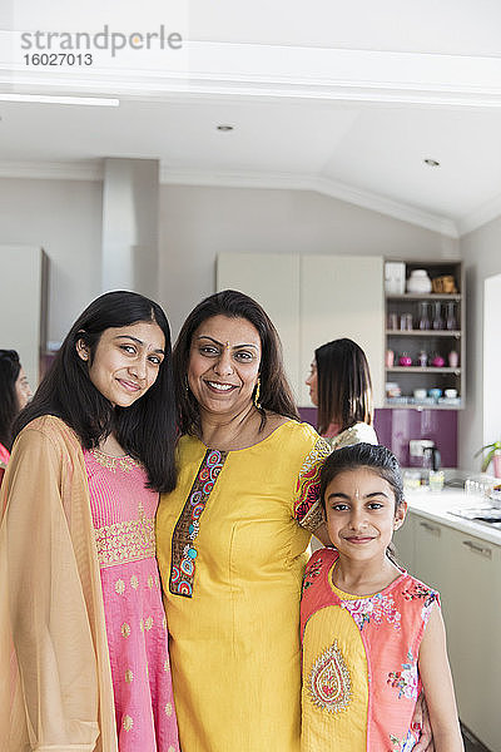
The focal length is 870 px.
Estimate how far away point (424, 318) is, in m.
5.422
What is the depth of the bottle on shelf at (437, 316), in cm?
541.4
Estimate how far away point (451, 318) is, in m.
5.383
